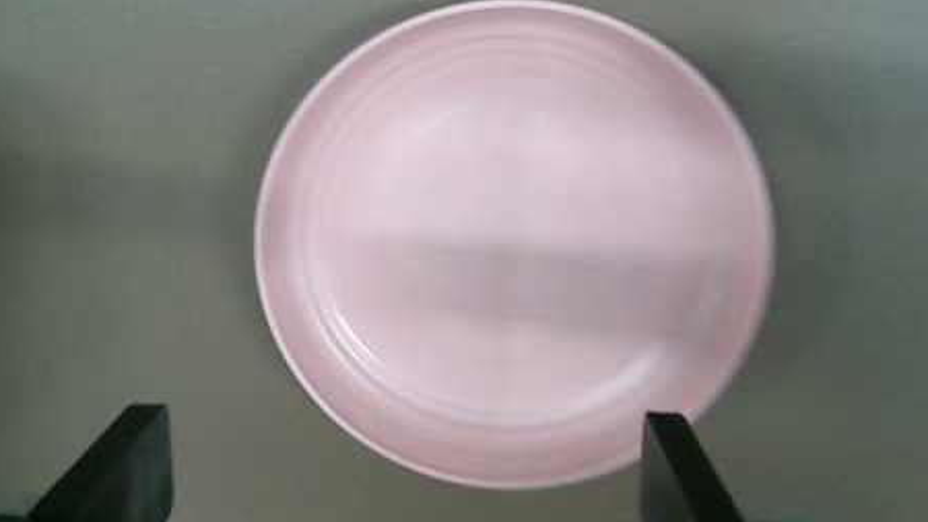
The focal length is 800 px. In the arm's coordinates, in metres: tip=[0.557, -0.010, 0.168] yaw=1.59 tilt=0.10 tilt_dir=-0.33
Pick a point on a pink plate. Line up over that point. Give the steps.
Pink plate: at (514, 225)
Spot straight below the gripper: (446, 231)
Offset right in the picture ≈ 0.028 m
Offset up in the picture ≈ 0.002 m
Picture right, in the arm's axes = (cos(yaw), sin(yaw)) = (cos(1.59), sin(1.59)) = (-0.019, 1.000)
Picture up, in the arm's axes = (-sin(yaw), cos(yaw)) = (-1.000, -0.019)
Move = offset right × picture right + offset up × picture up = 0.028 × (-0.019, 1.000) + 0.002 × (-1.000, -0.019) = (-0.003, 0.028) m
New position = tip + move = (0.557, -0.010) + (-0.003, 0.028) = (0.554, 0.018) m
Distance to move = √((-0.003)² + 0.028²) = 0.028 m
Lined up before the move (within 0.02 m)? 0.028 ≥ 0.02, so no
